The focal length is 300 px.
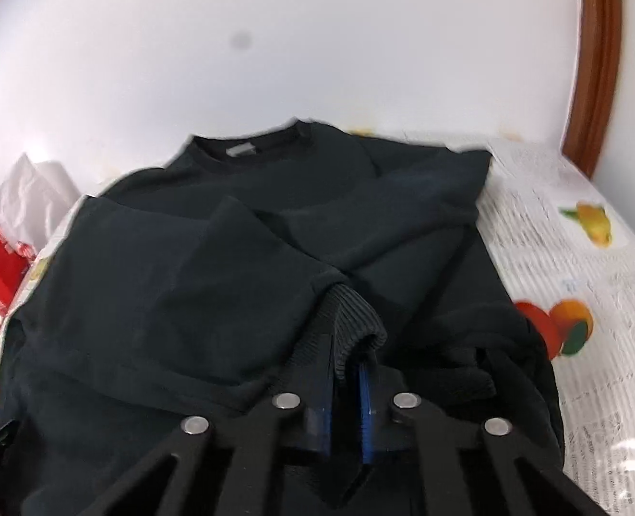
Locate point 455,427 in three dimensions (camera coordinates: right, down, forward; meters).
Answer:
(0.036, 0.045, 0.063)

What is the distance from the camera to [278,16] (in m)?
0.303

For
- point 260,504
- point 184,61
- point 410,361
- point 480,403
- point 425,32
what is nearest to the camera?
point 260,504

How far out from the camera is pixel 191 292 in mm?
178

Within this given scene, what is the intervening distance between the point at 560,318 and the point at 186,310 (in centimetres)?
26.6

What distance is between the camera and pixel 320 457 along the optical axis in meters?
0.063

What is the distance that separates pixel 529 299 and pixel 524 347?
0.228 ft

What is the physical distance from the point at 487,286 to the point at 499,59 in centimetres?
38.1

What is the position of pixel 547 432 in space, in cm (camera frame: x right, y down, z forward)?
(10.8, 8.4, 9.1)

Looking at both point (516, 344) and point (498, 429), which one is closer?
point (498, 429)

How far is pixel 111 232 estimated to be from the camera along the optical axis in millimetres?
275

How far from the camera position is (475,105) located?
0.367 meters

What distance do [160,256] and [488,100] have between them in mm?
483

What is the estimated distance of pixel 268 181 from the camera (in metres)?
0.328

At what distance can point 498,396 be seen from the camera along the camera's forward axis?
4.73 inches

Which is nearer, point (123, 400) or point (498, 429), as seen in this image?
point (498, 429)

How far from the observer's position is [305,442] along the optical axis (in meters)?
0.065

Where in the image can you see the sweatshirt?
[172,287]

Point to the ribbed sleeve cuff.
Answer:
(354, 326)
